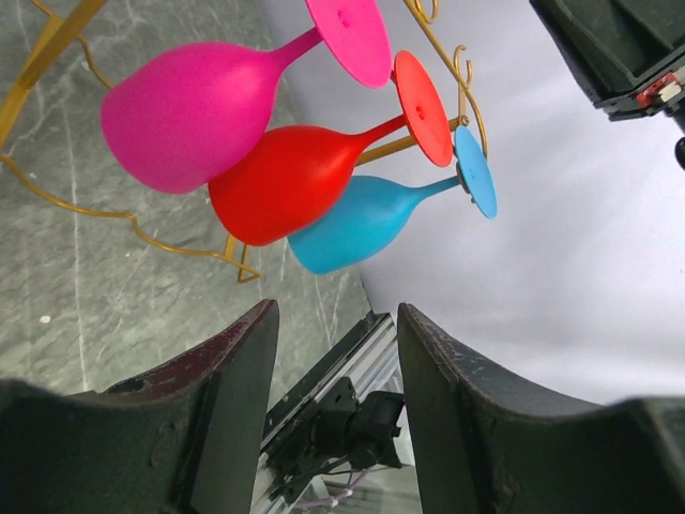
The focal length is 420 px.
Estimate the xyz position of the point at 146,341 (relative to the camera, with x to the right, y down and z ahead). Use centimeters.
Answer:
(-20.2, 8.4, 43.1)

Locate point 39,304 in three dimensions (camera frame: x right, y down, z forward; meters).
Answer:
(-0.263, 0.039, 0.361)

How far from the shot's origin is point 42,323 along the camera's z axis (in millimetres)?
360

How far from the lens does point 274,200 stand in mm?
297

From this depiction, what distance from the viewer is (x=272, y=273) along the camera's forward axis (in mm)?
596

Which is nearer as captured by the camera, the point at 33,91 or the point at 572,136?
the point at 33,91

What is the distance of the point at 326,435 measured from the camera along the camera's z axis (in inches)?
22.36

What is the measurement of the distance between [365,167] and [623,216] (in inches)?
15.75

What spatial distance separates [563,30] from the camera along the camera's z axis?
246 millimetres

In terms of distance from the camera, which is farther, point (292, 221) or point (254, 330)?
point (292, 221)

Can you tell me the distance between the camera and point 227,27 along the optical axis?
24.43 inches

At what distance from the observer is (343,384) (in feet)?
2.15

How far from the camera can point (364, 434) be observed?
50.7 cm

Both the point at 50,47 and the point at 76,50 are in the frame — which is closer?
the point at 50,47

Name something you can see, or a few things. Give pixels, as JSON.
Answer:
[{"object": "gold wire rack", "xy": [51, 48]}]

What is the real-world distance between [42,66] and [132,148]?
153mm

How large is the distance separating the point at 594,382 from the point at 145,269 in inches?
27.64

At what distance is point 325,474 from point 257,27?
706mm
